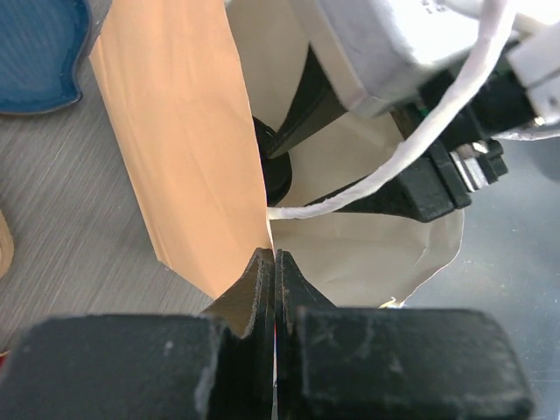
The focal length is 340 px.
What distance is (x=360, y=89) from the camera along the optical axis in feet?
0.25

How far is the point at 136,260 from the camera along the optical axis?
0.38 m

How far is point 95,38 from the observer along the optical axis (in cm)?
38.3

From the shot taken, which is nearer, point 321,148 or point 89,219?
point 321,148

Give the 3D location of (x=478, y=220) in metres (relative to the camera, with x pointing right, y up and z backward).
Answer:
(0.302, -0.013, -0.523)

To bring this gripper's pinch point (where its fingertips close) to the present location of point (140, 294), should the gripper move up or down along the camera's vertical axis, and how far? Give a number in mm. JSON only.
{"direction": "down", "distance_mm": 72}

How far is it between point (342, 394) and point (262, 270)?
82 mm

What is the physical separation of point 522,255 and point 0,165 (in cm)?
71.0

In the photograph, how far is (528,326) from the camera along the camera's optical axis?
0.54 metres

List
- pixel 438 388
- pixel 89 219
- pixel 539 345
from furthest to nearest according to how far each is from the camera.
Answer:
pixel 539 345 > pixel 89 219 > pixel 438 388

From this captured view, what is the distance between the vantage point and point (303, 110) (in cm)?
17.6

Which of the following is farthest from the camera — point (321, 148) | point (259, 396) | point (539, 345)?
point (539, 345)

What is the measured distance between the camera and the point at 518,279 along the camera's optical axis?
53.6 centimetres

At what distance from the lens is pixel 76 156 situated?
0.37 metres

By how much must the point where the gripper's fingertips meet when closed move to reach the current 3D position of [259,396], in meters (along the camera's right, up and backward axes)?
(-0.001, -0.018, 0.083)

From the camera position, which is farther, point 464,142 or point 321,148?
point 321,148

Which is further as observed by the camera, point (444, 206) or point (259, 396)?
point (444, 206)

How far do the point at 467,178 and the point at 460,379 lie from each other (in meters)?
0.10

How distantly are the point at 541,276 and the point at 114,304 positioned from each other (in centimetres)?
62.9

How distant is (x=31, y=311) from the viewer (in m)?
0.34

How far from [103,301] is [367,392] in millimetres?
395

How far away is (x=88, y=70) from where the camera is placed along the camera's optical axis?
0.38 meters

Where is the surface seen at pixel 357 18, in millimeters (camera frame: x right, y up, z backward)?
(15, 39, -69)

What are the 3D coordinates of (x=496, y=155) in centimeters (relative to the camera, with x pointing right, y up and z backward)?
(7.6, 2.0, -12.0)

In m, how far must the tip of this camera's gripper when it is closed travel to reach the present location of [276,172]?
0.15

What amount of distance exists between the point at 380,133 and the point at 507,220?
1.361ft

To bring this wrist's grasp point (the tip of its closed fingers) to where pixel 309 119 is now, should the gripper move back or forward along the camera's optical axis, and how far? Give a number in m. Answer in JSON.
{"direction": "forward", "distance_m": 0.032}
